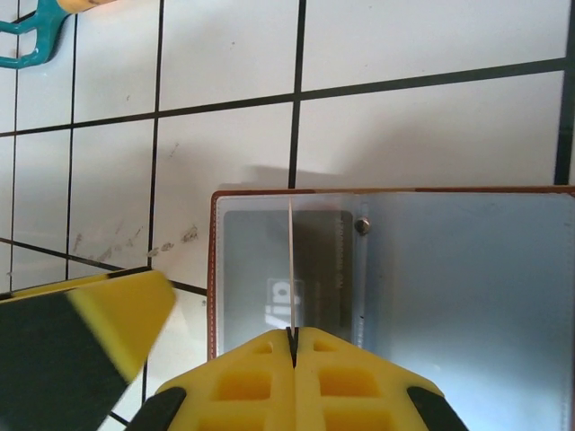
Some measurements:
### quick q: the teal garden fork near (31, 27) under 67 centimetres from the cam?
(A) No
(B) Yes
B

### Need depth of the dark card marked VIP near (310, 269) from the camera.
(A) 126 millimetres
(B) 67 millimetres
A

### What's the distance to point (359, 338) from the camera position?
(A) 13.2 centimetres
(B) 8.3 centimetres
A

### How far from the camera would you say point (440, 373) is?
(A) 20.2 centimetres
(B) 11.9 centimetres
B

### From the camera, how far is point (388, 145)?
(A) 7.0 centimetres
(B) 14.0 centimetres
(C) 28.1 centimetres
B

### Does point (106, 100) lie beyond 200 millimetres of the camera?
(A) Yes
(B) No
A

